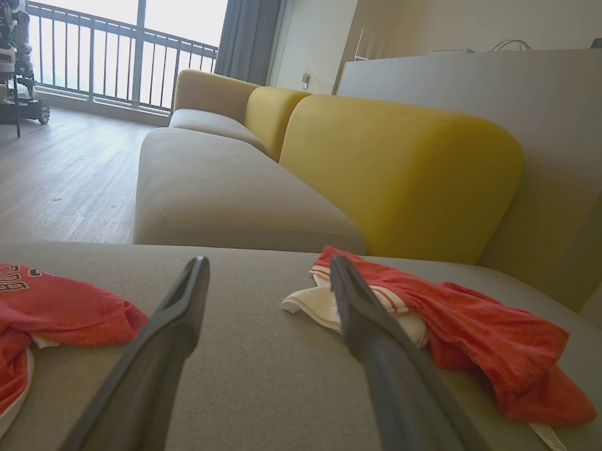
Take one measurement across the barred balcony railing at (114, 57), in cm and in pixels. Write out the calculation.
Actual size ≈ 72.2 cm
Endpoints: (105, 99), (123, 22)
Apparent size = √((123 − 105)² + (99 − 22)²) = 79 px
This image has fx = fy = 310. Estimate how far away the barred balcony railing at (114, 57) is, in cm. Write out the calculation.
Depth = focal length × actual size ÷ apparent size = 310 × 72.2 ÷ 79 = 283.3 cm
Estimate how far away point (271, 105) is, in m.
1.81
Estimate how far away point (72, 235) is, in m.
1.04
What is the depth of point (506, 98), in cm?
81.5
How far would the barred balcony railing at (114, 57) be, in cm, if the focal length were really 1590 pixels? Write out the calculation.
Depth = focal length × actual size ÷ apparent size = 1590 × 72.2 ÷ 79 = 1453.1 cm
